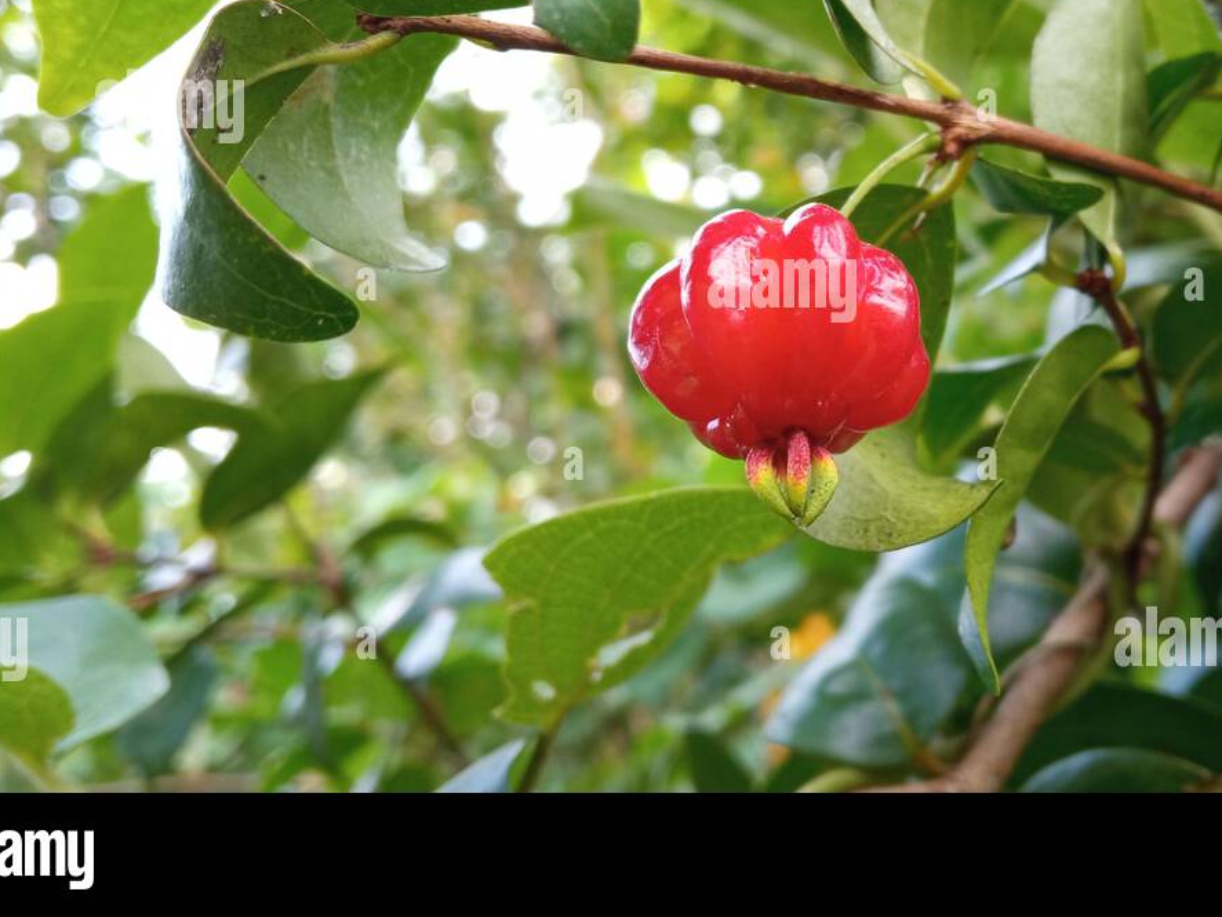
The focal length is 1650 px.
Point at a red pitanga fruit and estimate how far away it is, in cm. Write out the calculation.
Location: (782, 348)
Edges: (693, 240), (861, 437)
Size in pixels = √((861 − 693)² + (437 − 240)²) = 259 px
True size ≈ 2.2 cm
Depth = focal length × true size / size in pixels = 1650 × 2.2 / 259 = 14.0 cm
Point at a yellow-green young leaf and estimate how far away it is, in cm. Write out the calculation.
Location: (1028, 451)
Edges: (989, 666), (1086, 326)
Size in pixels = √((1086 − 989)² + (666 − 326)²) = 354 px
True size ≈ 3.3 cm
Depth = focal length × true size / size in pixels = 1650 × 3.3 / 354 = 15.4 cm
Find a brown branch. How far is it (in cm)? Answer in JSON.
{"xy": [986, 130], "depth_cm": 15.3}
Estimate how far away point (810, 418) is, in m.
0.138
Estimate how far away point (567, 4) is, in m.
0.123
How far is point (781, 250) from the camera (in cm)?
14.1
